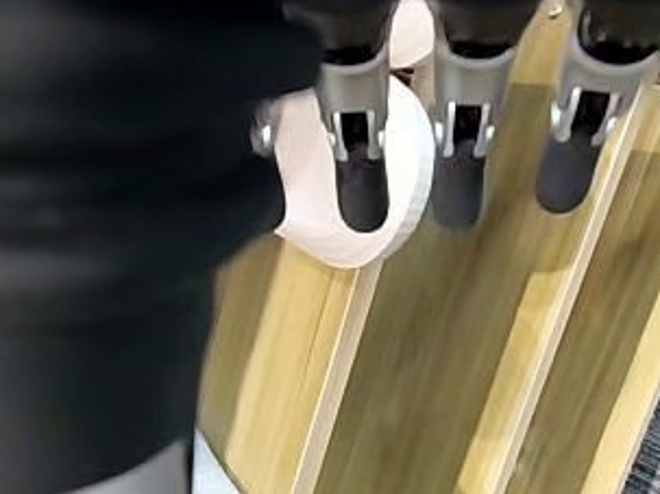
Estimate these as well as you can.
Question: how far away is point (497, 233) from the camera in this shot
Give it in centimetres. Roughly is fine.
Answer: I'd estimate 49cm.

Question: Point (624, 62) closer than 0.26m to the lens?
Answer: Yes

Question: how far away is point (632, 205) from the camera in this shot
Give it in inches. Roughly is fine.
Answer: About 24in from the camera.

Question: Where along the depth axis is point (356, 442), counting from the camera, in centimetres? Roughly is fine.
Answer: Estimated at 54cm.

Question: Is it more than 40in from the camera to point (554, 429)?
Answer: No

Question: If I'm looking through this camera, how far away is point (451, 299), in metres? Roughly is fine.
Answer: Somewhere near 0.51m.

